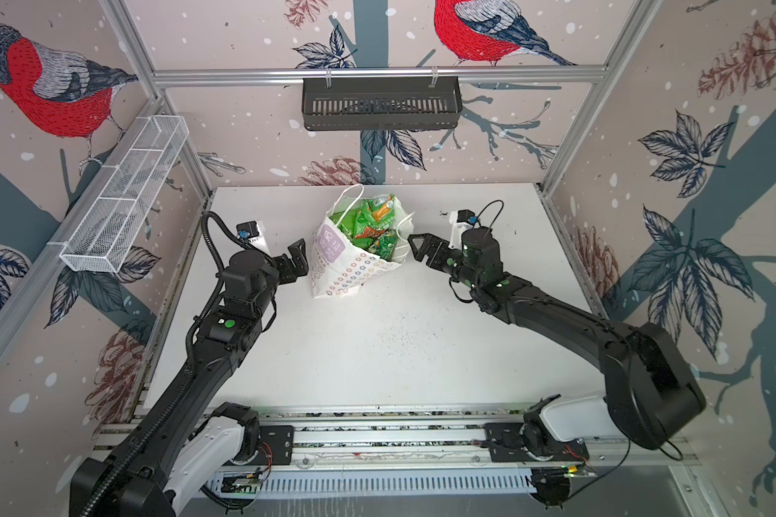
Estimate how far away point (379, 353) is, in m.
0.88
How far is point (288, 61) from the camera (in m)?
0.94
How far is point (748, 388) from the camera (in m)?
0.61
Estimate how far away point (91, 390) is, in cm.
75.4
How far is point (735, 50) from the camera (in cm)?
61.9
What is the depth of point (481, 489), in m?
0.70
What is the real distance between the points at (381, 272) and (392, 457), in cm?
37.9
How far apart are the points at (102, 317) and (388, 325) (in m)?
0.66
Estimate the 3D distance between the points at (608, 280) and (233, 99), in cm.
115.5
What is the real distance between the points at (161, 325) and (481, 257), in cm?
85.5
